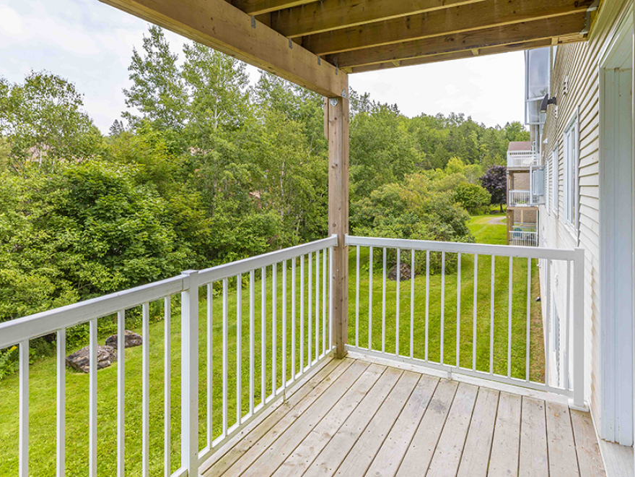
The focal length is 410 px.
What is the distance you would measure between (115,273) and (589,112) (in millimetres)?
9113

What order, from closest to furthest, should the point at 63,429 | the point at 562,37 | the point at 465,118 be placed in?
the point at 63,429, the point at 562,37, the point at 465,118

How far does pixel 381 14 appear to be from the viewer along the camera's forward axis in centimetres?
242

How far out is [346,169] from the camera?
341 cm

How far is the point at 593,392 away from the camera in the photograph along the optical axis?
2.55 m

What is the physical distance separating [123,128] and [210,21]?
991cm

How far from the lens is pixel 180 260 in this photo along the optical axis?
33.8 ft

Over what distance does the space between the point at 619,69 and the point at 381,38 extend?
1.38m

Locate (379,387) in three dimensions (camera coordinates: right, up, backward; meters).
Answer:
(0.44, -1.08, -3.00)

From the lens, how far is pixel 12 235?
790 cm

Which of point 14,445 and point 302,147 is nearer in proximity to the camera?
point 14,445

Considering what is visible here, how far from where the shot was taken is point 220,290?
9.70 metres

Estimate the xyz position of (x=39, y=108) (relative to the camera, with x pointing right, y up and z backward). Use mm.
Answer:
(-6310, 2954, -9191)

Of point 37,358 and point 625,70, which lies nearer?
point 625,70

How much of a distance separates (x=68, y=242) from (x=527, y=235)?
15.3 metres

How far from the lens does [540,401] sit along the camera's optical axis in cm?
278

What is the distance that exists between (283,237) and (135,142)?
487cm

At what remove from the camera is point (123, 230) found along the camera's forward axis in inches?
367

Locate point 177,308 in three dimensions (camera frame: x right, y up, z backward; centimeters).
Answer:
(-329, -163, -962)

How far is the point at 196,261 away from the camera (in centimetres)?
1104

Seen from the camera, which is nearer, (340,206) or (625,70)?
(625,70)

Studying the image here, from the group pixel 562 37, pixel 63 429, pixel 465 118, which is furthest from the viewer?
pixel 465 118

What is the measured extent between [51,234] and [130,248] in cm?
160
